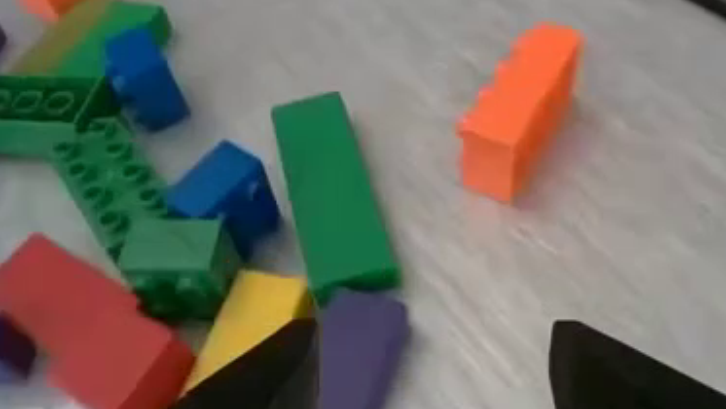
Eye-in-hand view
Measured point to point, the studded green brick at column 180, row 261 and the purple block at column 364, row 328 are 6.2 cm apart.
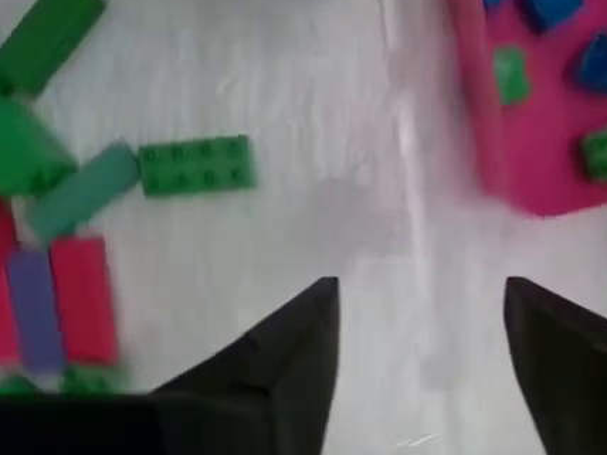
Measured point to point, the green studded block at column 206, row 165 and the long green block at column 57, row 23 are 12.0 cm apart.
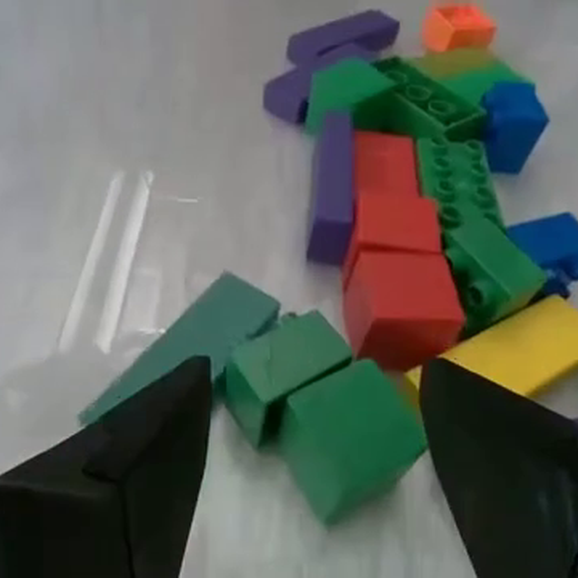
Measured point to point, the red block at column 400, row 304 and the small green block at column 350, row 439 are 5.1 cm apart.
